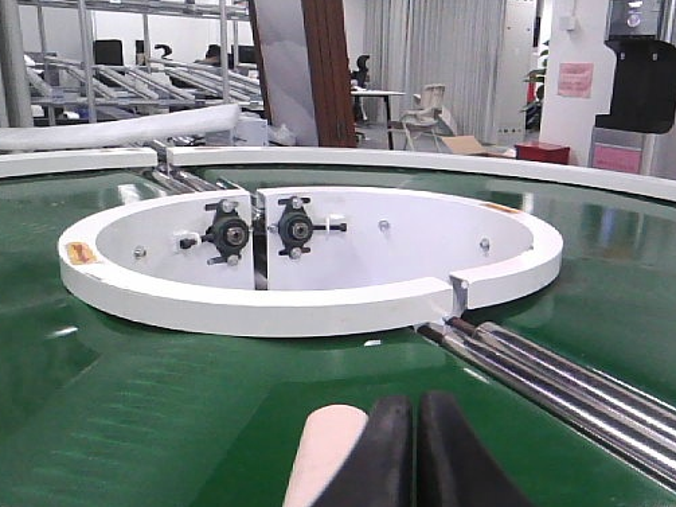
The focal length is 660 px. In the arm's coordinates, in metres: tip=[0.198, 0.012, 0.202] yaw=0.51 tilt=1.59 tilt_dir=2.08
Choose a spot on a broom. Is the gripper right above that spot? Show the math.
Broom: at (321, 467)
Where the gripper would land: (413, 441)
Offset right in the picture: about -0.037 m
Offset up in the picture: about 0.183 m (as if seen from straight overhead; perspective puts the point's pixel below the landing spot)
Picture right, in the arm's axes = (cos(yaw), sin(yaw)) = (cos(0.51), sin(0.51)) = (0.873, 0.488)
Picture up, in the arm's axes = (-sin(yaw), cos(yaw)) = (-0.488, 0.873)
Move = offset right * picture right + offset up * picture up = -0.037 * (0.873, 0.488) + 0.183 * (-0.488, 0.873) = (-0.122, 0.142) m
New position = tip + move = (0.198, 0.012) + (-0.122, 0.142) = (0.076, 0.154) m
Distance to move = sqrt((-0.122)^2 + 0.142^2) = 0.187 m
Lined up (within 0.02 m)? 0.187 >= 0.02, so no
